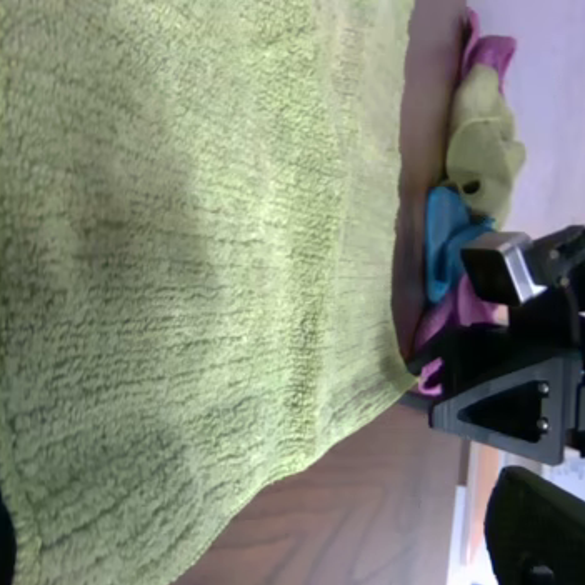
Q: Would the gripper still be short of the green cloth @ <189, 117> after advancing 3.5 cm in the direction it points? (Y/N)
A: Y
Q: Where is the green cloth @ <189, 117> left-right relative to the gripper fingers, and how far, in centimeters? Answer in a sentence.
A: Measured left/right from the fingertips, the green cloth @ <189, 117> sits 1.1 cm to the left.
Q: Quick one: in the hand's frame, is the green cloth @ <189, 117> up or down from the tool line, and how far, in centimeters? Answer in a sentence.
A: The gripper's vertical error to the green cloth @ <189, 117>, expressed in its own frame, is 5.3 cm up.
